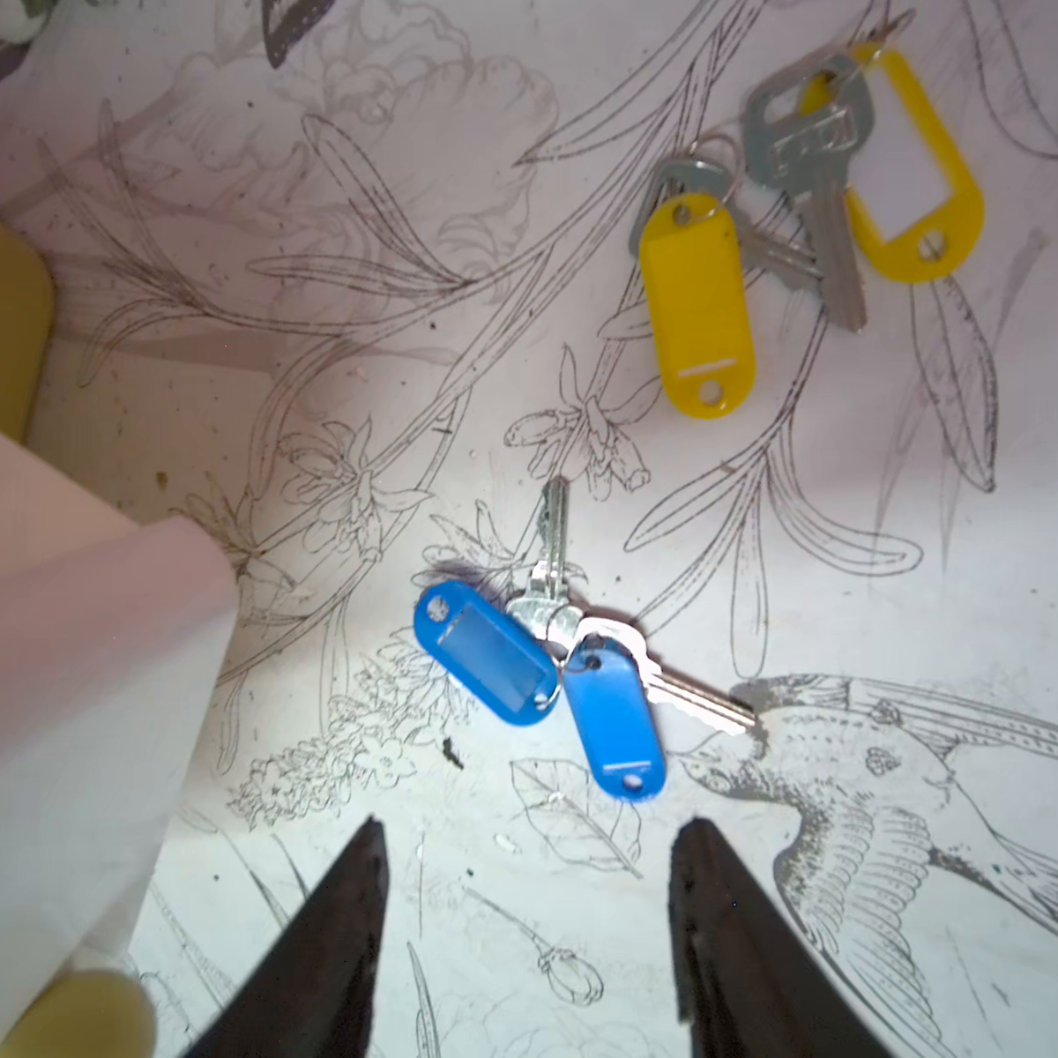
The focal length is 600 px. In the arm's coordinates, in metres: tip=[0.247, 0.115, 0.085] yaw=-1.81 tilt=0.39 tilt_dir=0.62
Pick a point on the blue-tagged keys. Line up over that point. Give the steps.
Blue-tagged keys: pixel (531, 673)
Spot straight below the gripper: (619, 659)
Offset right in the picture ≈ -0.026 m
Offset up in the picture ≈ -0.007 m
Picture right, in the arm's axes = (cos(yaw), sin(yaw)) = (cos(-1.81), sin(-1.81)) = (-0.237, -0.972)
Picture up, in the arm's axes = (-sin(yaw), cos(yaw)) = (0.972, -0.237)
Move = offset right × picture right + offset up × picture up = -0.026 × (-0.237, -0.972) + (-0.007) × (0.972, -0.237) = (-0.001, 0.027) m
Goal = tip + move = (0.247, 0.115) + (-0.001, 0.027) = (0.246, 0.142) m
Length of the move = √((-0.001)² + 0.027²) = 0.027 m
Lined up before the move (within 0.02 m)? 0.027 ≥ 0.02, so no
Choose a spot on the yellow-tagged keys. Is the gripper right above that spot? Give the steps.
Yellow-tagged keys: pixel (697, 292)
Spot straight below the gripper: (619, 659)
Offset right in the picture ≈ 0.015 m
Offset up in the picture ≈ 0.089 m
Picture right, in the arm's axes = (cos(yaw), sin(yaw)) = (cos(-1.81), sin(-1.81)) = (-0.237, -0.972)
Picture up, in the arm's axes = (-sin(yaw), cos(yaw)) = (0.972, -0.237)
Move = offset right × picture right + offset up × picture up = 0.015 × (-0.237, -0.972) + 0.089 × (0.972, -0.237) = (0.083, -0.036) m
Goal = tip + move = (0.247, 0.115) + (0.083, -0.036) = (0.330, 0.079) m
Length of the move = √(0.083² + (-0.036)²) = 0.090 m
Lined up (within 0.02 m)? 0.090 ≥ 0.02, so no
